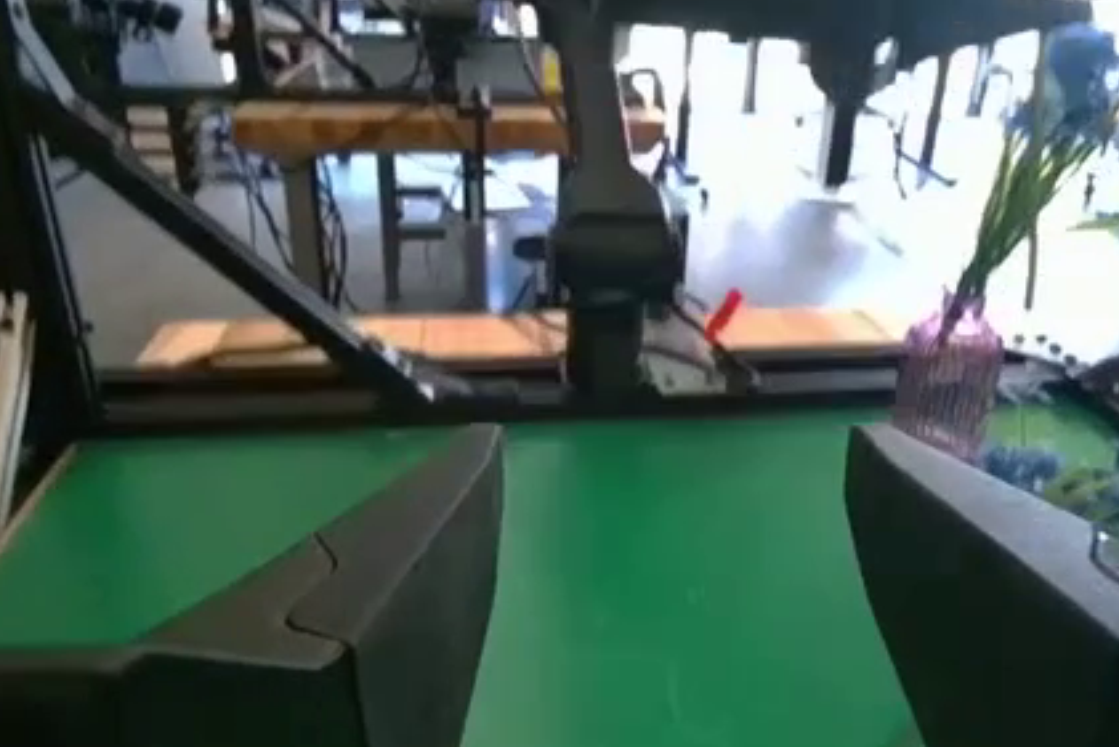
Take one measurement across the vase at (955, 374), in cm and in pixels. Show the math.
True size ~ 5.6 cm
Endpoints: (902, 364), (996, 383)
Apparent size = sqrt((996 - 902)**2 + (383 - 364)**2) = 96 px
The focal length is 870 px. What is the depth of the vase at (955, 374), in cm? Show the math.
Depth = focal length * true size / apparent size = 870 * 5.6 / 96 = 50.8 cm
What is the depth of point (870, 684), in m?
0.403
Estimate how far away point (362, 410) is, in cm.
58.3
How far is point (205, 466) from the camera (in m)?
0.541
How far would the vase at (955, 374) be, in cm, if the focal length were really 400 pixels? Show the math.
Depth = focal length * true size / apparent size = 400 * 5.6 / 96 = 23.3 cm
